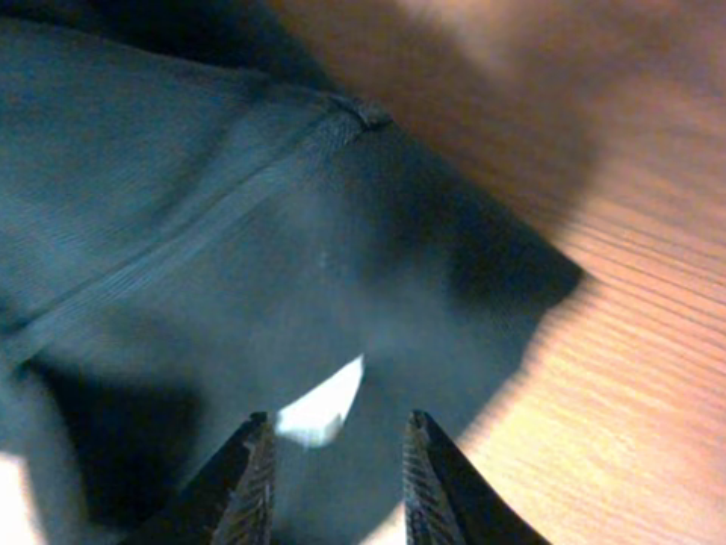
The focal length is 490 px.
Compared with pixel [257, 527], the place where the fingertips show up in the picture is higher.
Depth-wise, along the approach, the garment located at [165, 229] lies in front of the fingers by 2.9 in.
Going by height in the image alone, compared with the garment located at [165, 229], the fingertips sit lower.
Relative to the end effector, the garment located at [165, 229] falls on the left.
